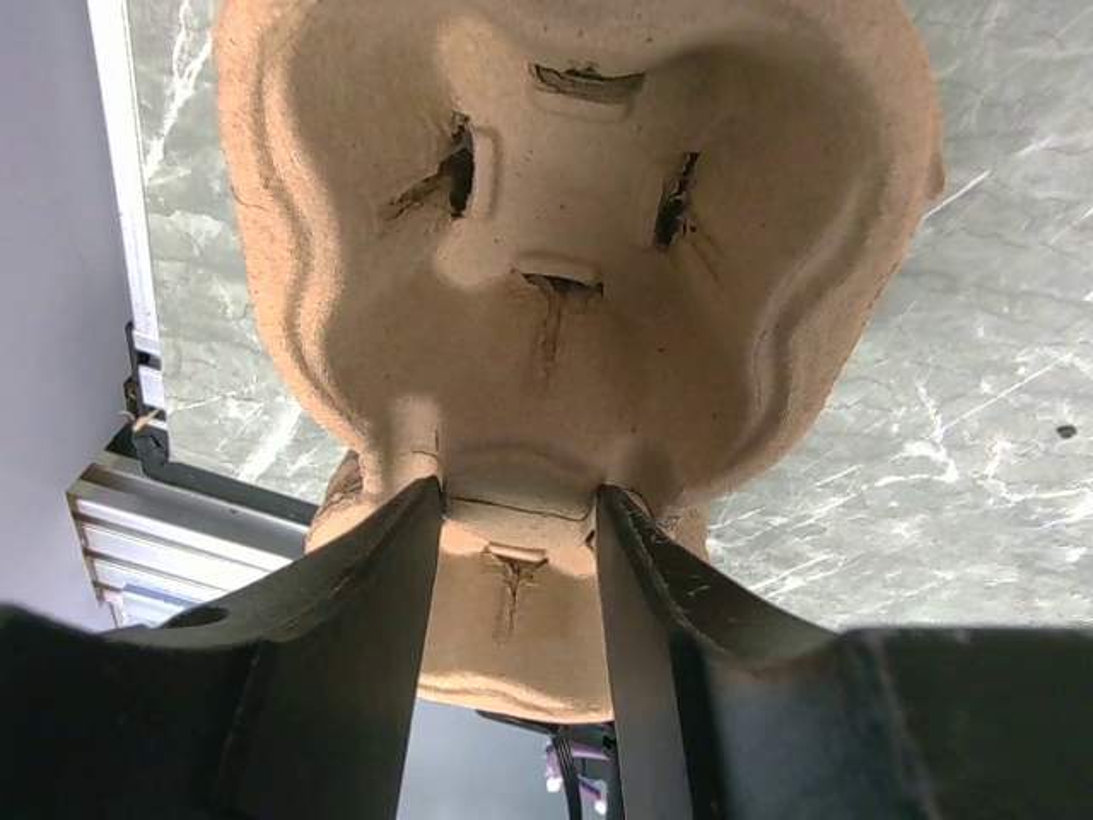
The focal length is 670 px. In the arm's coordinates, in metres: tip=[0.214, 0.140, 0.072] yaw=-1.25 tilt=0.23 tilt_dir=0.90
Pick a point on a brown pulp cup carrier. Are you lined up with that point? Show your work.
Brown pulp cup carrier: pixel (571, 246)
Going straight down, the gripper lands at: (517, 493)
Offset right in the image ~ 0.008 m
Offset up in the image ~ 0.045 m
Image right, in the arm's axes = (cos(yaw), sin(yaw)) = (cos(-1.25), sin(-1.25)) = (0.315, -0.949)
Image up, in the arm's axes = (-sin(yaw), cos(yaw)) = (0.949, 0.315)
Move = offset right * image right + offset up * image up = 0.008 * (0.315, -0.949) + 0.045 * (0.949, 0.315) = (0.045, 0.007) m
Goal = tip + move = (0.214, 0.140) + (0.045, 0.007) = (0.259, 0.147) m
Length of the move = sqrt(0.045**2 + 0.007**2) = 0.046 m
Lined up (within 0.02 m)? 0.046 >= 0.02, so no
